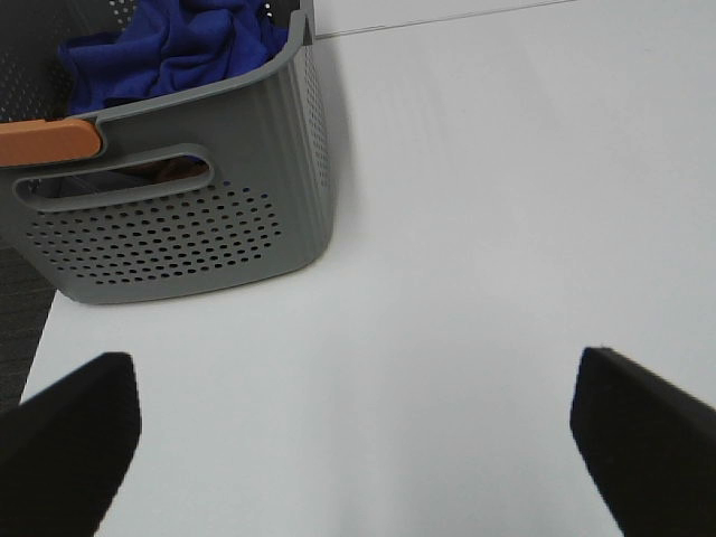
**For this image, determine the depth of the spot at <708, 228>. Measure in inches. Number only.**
17.3

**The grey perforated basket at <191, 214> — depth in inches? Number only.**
14.8

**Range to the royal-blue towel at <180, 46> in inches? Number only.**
20.3

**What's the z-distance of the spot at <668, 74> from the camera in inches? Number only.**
22.4

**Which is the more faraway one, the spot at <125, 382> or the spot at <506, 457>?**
spot at <506, 457>

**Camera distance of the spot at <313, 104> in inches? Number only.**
17.1

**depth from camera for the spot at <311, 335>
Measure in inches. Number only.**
16.5

